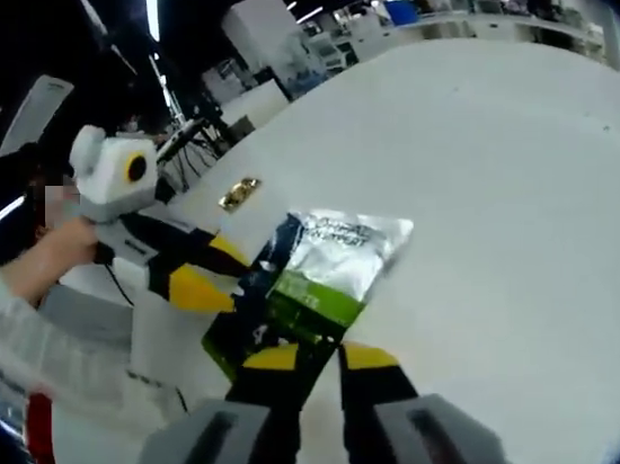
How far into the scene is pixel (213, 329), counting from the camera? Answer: 177 mm
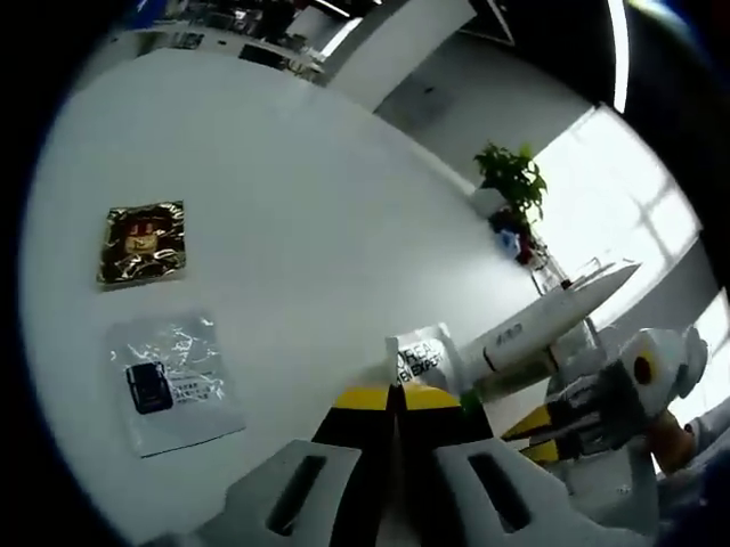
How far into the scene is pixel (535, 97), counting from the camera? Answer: 1684 mm
